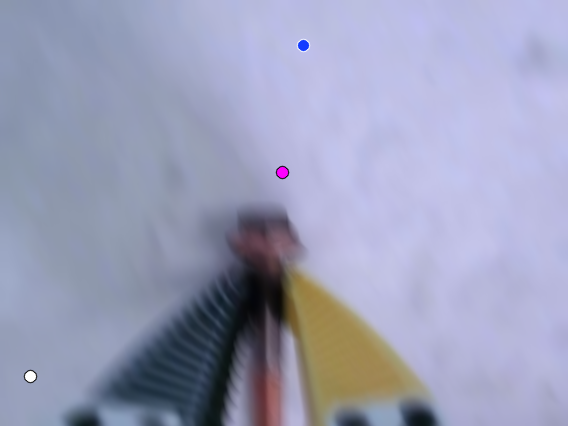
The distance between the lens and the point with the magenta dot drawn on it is 5 inches.
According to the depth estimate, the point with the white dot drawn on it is 5 inches from the camera.
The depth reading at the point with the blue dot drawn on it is 5 inches.
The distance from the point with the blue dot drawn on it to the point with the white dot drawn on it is 5 inches.
